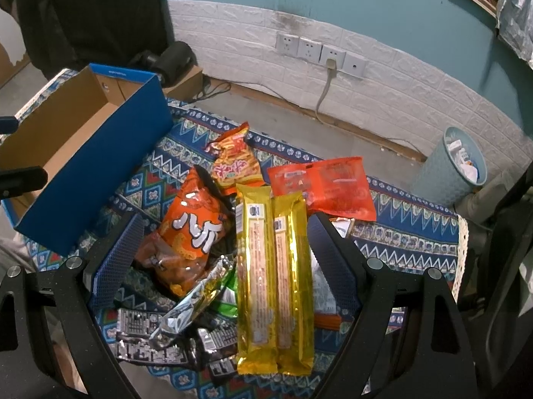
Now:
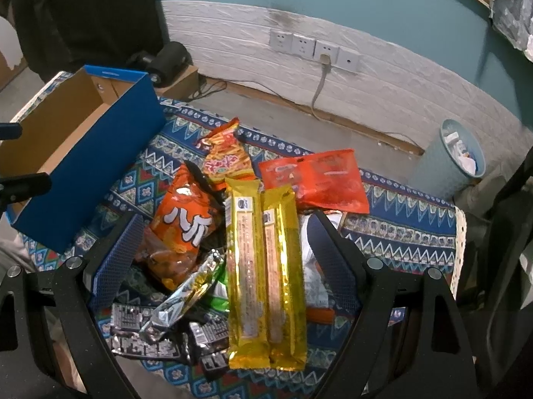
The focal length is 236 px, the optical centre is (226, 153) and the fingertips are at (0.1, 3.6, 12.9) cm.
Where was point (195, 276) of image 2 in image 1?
[204, 282]
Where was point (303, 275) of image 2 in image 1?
[312, 283]
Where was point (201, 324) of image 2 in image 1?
[209, 330]
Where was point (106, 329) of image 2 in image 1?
[112, 334]
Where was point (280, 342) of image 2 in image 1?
[288, 348]
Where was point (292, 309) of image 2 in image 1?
[302, 316]
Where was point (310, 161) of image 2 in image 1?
[318, 168]
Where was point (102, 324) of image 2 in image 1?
[107, 329]
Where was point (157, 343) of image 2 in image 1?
[165, 349]
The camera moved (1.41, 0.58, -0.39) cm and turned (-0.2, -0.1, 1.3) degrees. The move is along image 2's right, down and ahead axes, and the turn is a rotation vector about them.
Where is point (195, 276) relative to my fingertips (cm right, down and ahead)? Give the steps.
Same point in image 1: (204, 282)
Lens distortion: too large to triangulate
Depth by eye ≈ 23.8 cm
Right of the camera ≈ -3.5 cm
Down from the camera ≈ 13.9 cm
From the fingertips = (right, down, depth) - fingertips = (-3.5, 13.9, 23.8) - (0.1, 3.6, 12.9) = (-3.6, 10.3, 10.9) cm
Between the fingers? no
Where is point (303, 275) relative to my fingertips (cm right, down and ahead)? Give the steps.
Same point in image 1: (312, 283)
Lens distortion: too large to triangulate
Depth by eye ≈ 22.6 cm
Right of the camera ≈ 8.6 cm
Down from the camera ≈ 13.6 cm
From the fingertips = (right, down, depth) - fingertips = (8.6, 13.6, 22.6) - (0.1, 3.6, 12.9) = (8.5, 10.0, 9.7) cm
Between the fingers? no
